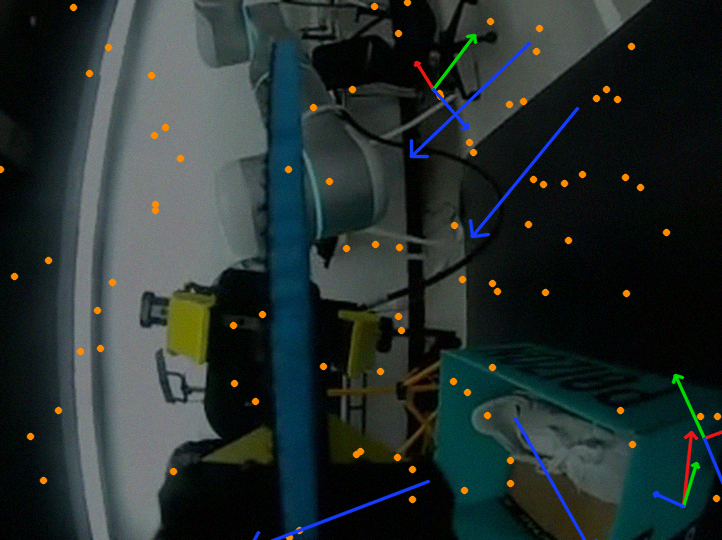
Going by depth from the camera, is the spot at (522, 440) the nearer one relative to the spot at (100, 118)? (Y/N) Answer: Y
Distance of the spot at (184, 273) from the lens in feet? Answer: about 9.8 ft
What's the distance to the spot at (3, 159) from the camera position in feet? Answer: about 7.3 ft
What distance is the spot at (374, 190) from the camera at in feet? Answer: about 1.4 ft
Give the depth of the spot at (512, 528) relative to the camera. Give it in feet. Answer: about 1.8 ft
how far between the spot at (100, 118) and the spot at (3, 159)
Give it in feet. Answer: about 2.7 ft
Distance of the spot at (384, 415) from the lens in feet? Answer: about 10.2 ft
